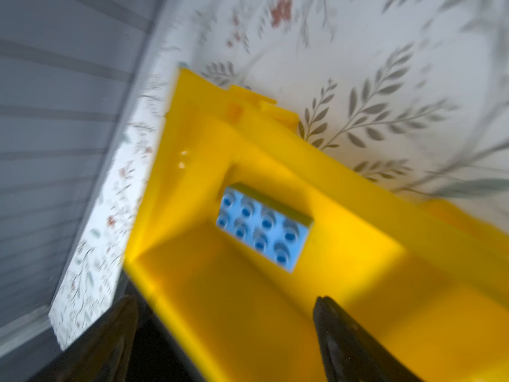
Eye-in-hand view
To center the gripper on the yellow bin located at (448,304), go left or right? right
How much do the fingers need to go left or right to get in line with the blue lego? 0.022 m to the right
How far should the end effector advance along its axis to be level with the yellow bin? approx. 0.014 m
up or down, end-effector frame, gripper line to the blue lego, how far 0.005 m up
How far must you still advance to be level with the blue lego? approx. 0.054 m
